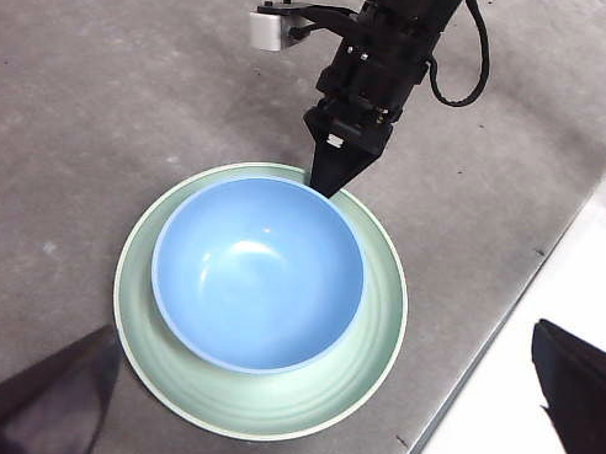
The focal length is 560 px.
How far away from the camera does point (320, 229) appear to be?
441mm

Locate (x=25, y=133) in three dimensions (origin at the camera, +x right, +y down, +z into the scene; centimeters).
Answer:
(-23.8, -8.1, 49.2)

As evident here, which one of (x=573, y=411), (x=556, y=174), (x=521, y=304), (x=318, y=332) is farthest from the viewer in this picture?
(x=556, y=174)

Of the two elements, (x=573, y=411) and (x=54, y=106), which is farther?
(x=54, y=106)

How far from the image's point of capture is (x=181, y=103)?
21.33 inches

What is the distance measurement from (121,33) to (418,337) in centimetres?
43.4

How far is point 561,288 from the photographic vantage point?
473 mm

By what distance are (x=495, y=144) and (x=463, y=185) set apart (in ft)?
0.26

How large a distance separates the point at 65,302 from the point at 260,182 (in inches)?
6.37

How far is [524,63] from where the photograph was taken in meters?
0.67

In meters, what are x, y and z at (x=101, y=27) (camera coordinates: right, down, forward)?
(-0.211, -0.210, 0.593)

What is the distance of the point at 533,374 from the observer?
0.42m

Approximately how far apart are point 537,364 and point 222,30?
1.903ft

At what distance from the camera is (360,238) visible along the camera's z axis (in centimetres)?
45.6

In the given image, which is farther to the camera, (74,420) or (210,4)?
(210,4)

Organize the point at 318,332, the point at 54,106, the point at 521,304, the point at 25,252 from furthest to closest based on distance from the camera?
the point at 54,106, the point at 521,304, the point at 25,252, the point at 318,332

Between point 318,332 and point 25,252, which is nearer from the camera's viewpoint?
point 318,332

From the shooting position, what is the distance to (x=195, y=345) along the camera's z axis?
37.5 cm

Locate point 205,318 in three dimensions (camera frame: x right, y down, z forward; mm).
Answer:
(-70, 65, 406)

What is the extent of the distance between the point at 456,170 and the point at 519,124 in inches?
4.55

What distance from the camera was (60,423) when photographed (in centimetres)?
10.3

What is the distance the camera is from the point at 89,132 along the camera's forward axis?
1.651 feet

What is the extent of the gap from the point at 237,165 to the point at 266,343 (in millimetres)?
148
